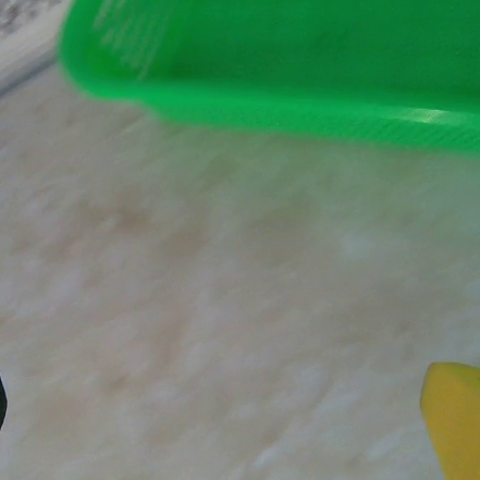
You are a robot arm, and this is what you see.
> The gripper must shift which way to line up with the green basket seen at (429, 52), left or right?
Right
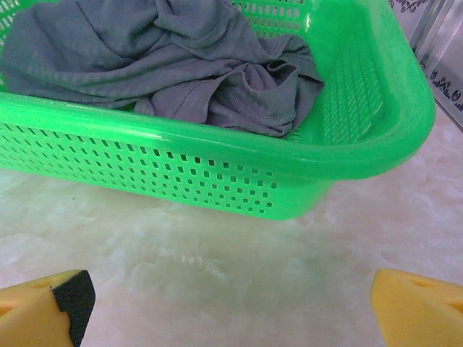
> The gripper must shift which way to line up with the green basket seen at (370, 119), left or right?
Right
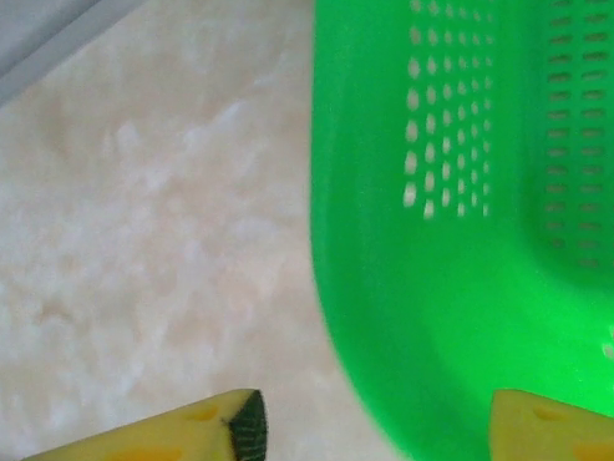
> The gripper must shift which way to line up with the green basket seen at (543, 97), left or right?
Right
